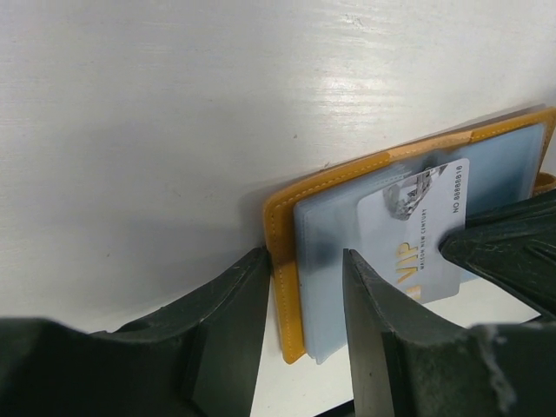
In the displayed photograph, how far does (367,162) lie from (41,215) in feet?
0.354

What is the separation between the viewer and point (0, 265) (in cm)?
11.3

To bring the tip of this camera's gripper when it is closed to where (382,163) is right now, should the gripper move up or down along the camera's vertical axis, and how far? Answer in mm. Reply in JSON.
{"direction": "up", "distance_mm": 36}

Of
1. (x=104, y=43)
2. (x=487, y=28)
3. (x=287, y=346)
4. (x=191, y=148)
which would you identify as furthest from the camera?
(x=287, y=346)

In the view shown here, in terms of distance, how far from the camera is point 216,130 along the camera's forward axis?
0.384 feet

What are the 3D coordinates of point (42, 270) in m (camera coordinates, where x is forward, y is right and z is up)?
(0.119, -0.069, -0.018)

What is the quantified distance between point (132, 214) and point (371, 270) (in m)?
0.075

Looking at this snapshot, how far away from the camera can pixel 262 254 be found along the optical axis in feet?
0.438

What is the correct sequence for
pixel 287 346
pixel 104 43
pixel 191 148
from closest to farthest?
pixel 104 43 < pixel 191 148 < pixel 287 346

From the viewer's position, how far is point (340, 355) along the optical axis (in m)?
0.225

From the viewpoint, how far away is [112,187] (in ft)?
0.373

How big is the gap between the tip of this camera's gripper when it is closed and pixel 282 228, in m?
0.015

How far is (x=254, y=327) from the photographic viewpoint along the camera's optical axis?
0.114m

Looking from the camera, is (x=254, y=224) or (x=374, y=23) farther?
(x=254, y=224)

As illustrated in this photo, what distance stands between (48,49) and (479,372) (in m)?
0.104

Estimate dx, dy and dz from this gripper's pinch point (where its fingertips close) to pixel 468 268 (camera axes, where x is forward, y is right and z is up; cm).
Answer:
(2.1, 7.9, -1.0)

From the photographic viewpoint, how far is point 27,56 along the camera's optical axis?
90mm

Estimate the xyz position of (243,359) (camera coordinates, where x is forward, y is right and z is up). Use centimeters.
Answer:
(10.0, -0.9, -4.0)

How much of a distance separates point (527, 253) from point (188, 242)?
0.143 m

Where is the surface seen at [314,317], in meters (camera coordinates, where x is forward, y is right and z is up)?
(0.167, 0.017, -0.049)

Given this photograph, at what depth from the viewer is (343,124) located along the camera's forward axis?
135 mm

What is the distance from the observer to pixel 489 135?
162 millimetres

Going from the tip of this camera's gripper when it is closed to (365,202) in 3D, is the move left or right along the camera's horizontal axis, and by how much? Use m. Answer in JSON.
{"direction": "right", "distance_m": 0.023}

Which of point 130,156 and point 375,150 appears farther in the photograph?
point 375,150

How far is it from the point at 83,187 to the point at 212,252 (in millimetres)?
48

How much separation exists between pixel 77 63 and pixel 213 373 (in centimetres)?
7.7

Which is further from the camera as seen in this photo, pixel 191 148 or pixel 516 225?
pixel 516 225
